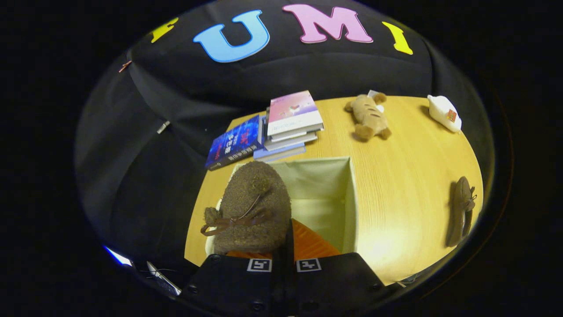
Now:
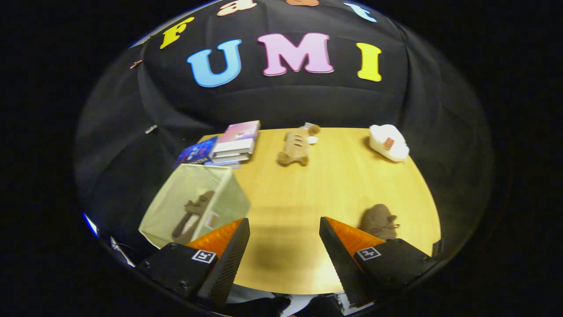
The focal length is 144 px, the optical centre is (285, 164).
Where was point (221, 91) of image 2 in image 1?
[248, 64]
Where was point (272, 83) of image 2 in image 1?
[313, 50]
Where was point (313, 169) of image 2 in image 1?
[395, 142]
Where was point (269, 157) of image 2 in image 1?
[339, 134]
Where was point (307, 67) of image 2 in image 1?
[347, 35]
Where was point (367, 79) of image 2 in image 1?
[402, 51]
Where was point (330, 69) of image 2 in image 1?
[370, 40]
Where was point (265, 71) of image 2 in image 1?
[303, 38]
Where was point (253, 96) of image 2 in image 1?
[292, 65]
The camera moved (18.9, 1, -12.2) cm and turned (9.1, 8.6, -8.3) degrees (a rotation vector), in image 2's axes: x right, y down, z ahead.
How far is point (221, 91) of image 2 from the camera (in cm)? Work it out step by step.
In image 1: (248, 64)
Lens distortion: too large to triangulate
Depth ≈ 66.0 cm
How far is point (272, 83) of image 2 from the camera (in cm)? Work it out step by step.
In image 1: (313, 50)
Lens distortion: too large to triangulate
Depth ≈ 63.1 cm
